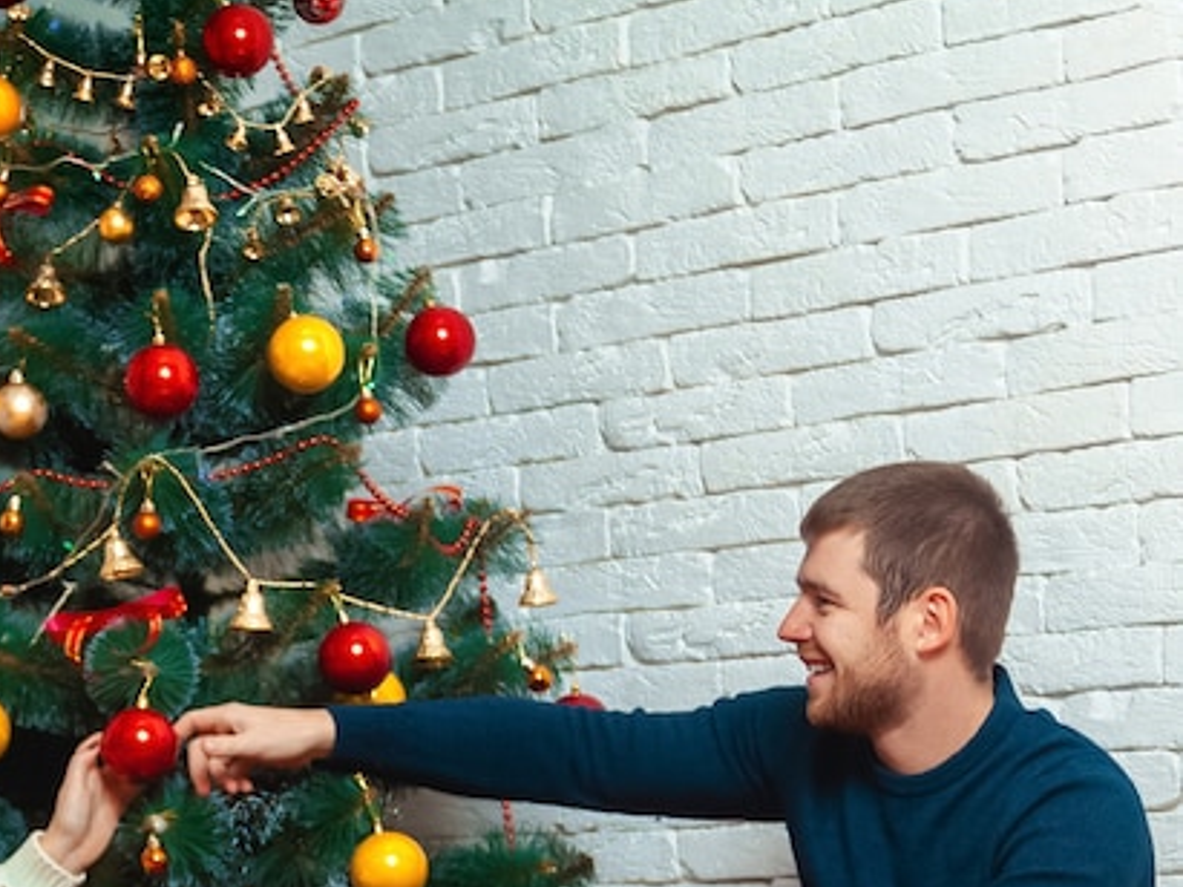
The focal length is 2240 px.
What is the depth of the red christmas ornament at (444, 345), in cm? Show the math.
Endpoints: (440, 303), (440, 378)
Physical size ≈ 9.1 cm
Size in the image = 378 − 303 = 75 px
Distance from the camera = focal length × physical size / size in the image = 2240 × 9.1 / 75 = 271.8 cm
